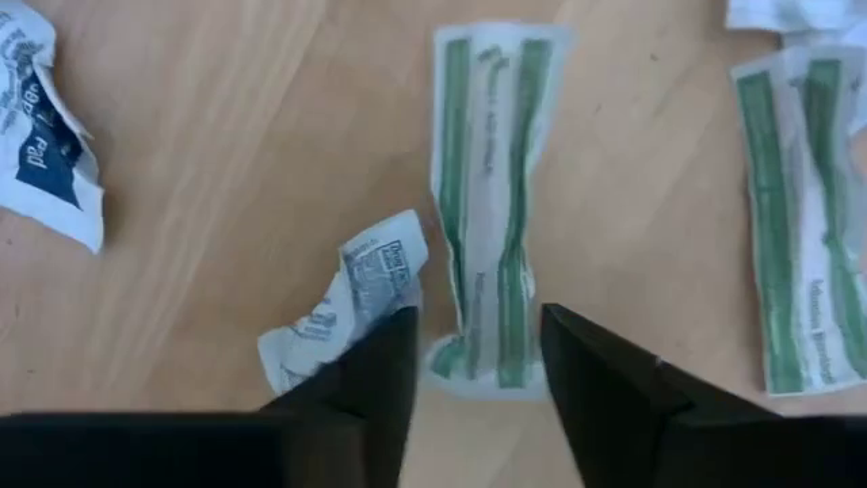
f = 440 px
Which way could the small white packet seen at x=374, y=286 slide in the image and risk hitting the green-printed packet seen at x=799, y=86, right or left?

Right

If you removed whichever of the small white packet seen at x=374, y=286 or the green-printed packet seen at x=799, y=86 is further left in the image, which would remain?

The green-printed packet

